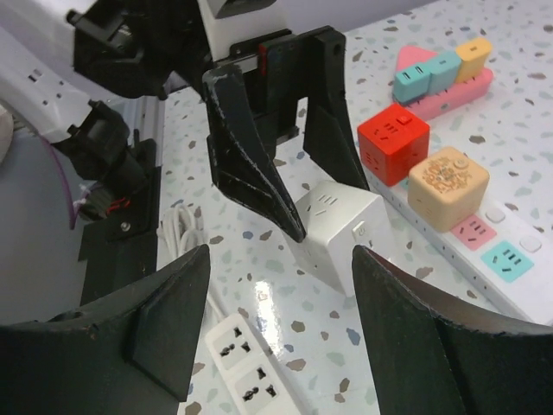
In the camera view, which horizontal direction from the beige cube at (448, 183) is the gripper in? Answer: left
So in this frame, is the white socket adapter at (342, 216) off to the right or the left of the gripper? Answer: right
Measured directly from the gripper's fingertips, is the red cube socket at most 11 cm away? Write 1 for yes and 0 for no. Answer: 0
